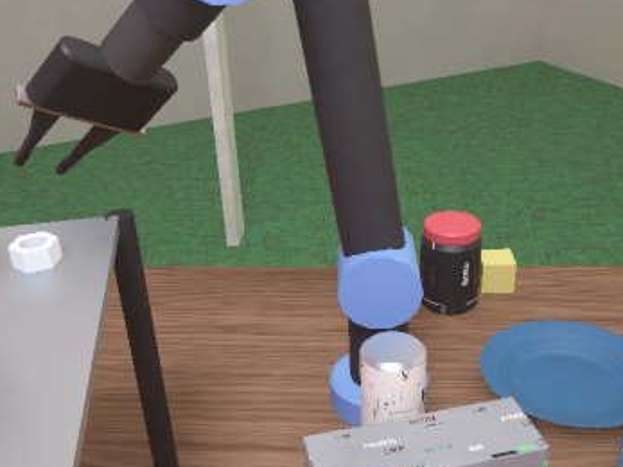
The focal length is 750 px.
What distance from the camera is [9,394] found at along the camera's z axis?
0.34 meters

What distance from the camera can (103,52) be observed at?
1.805ft

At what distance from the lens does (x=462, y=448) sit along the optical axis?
1.823 ft

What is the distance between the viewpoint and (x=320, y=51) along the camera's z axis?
569 millimetres

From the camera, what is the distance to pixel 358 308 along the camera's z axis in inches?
25.65

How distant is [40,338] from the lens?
0.38 m

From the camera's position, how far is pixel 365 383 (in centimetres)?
60.2

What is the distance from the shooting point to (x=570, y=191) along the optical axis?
9.019 feet
